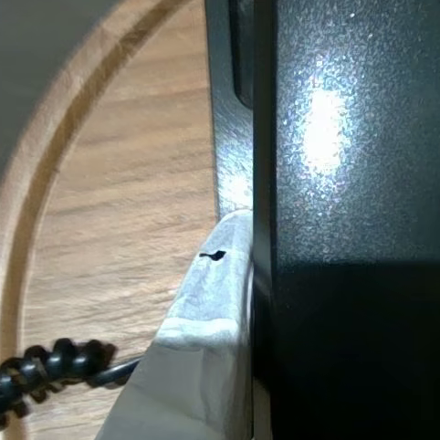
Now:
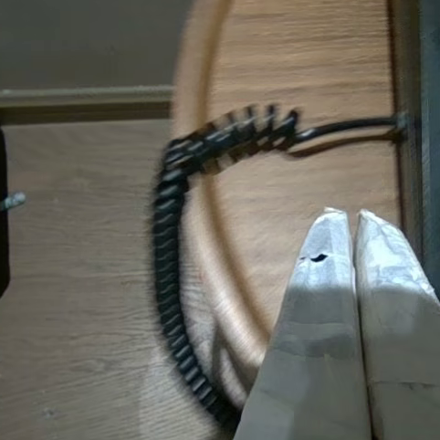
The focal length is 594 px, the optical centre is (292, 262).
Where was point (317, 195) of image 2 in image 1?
hidden
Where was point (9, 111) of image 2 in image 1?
out of view
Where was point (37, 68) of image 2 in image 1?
out of view
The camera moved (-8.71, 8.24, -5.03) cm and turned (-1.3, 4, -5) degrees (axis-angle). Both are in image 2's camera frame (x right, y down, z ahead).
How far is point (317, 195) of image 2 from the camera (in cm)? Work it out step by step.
In image 1: hidden, so can't triangulate
Depth by eye ≈ 28.4 cm
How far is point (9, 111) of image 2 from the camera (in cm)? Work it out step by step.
In image 1: out of view, so can't triangulate
Depth by eye ≈ 84.2 cm
